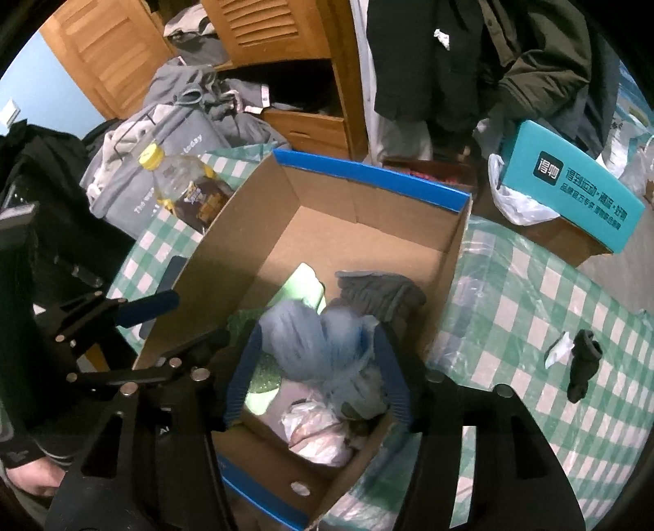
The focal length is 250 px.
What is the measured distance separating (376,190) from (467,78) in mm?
330

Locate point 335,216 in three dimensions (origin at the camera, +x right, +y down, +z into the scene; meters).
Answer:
(0.025, -0.065, 0.339)

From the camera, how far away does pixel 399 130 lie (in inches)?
23.34

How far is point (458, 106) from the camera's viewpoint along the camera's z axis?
0.349m

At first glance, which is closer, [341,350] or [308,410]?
[341,350]

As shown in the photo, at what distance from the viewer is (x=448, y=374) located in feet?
0.708

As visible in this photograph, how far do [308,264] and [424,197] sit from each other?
0.167 meters

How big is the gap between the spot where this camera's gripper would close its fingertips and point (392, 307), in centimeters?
11.2

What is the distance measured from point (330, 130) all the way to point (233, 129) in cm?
32.7

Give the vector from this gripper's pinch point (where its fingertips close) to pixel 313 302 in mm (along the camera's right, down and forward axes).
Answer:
(-5, 7, 158)

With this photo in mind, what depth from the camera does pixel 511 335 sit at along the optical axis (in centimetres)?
21.6

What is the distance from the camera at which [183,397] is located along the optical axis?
6.4 centimetres

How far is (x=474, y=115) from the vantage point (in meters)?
0.351

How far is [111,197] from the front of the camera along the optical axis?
1.247ft

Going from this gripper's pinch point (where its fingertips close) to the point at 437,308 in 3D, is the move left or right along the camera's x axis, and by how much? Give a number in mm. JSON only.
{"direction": "right", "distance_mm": 94}

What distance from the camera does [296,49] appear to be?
0.478 meters

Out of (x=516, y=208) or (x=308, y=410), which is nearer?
(x=308, y=410)

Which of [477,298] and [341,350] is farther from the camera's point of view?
[477,298]

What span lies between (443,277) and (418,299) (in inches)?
1.31

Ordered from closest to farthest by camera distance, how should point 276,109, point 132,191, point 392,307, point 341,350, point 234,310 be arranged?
point 341,350 → point 392,307 → point 234,310 → point 132,191 → point 276,109

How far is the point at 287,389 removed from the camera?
25.1 centimetres

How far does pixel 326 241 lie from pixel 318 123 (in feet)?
1.873

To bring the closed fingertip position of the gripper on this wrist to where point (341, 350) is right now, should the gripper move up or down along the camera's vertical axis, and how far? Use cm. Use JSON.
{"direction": "down", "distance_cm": 2.3}

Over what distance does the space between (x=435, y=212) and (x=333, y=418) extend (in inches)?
8.18

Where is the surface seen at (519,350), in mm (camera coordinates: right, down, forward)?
(235, 99, 208)

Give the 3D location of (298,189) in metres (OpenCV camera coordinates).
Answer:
(-0.024, -0.101, 0.329)

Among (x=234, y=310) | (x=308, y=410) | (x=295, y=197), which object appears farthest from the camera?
(x=295, y=197)
